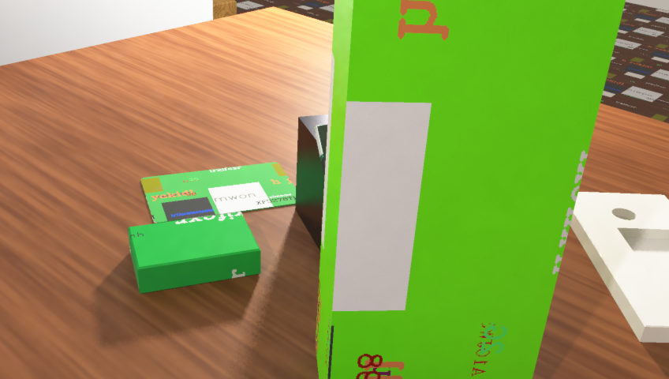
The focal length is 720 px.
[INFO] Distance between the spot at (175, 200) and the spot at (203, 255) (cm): 8.1
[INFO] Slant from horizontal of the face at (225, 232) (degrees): 0
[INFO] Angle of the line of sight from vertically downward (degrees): 62
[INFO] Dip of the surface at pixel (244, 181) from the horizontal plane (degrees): 0
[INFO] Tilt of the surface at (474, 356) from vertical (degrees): 0
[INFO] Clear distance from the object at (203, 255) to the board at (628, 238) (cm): 17.2
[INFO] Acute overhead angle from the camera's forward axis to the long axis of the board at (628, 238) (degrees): 3
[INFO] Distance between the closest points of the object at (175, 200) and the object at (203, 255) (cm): 2.3
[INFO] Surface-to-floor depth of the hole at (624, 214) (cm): 0.5
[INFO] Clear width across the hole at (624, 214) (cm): 1.3
